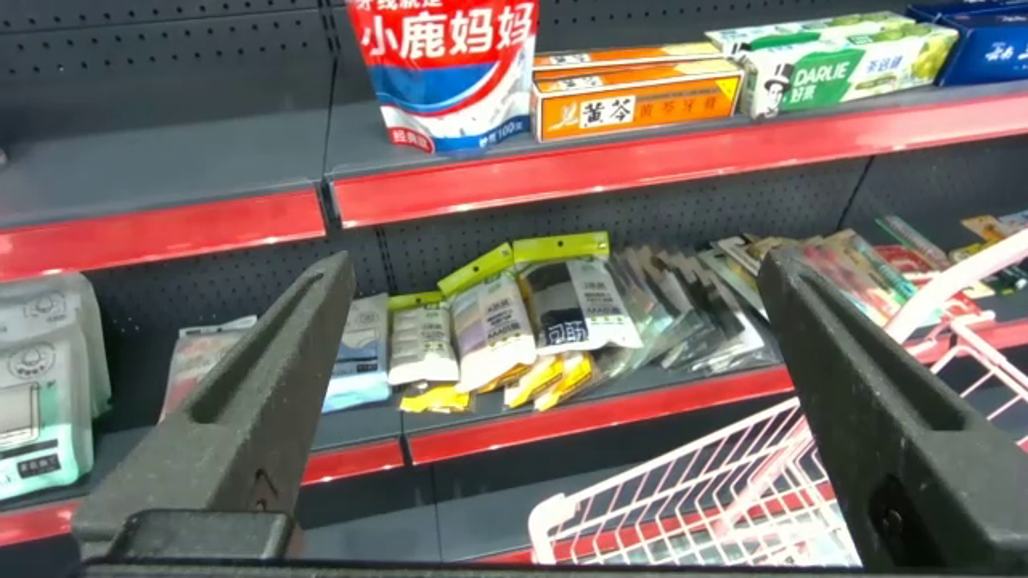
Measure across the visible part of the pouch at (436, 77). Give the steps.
True size ≈ 12.8 cm
Endpoints: (371, 77), (532, 77)
Size in the image = 532 - 371 = 161 px
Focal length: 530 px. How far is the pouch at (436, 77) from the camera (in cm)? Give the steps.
Depth = focal length * true size / size in the image = 530 * 12.8 / 161 = 42.1 cm
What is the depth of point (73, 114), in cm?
54.9
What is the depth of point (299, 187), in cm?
43.1
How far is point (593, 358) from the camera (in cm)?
74.8
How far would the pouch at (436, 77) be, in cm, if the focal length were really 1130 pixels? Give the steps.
Depth = focal length * true size / size in the image = 1130 * 12.8 / 161 = 89.8 cm
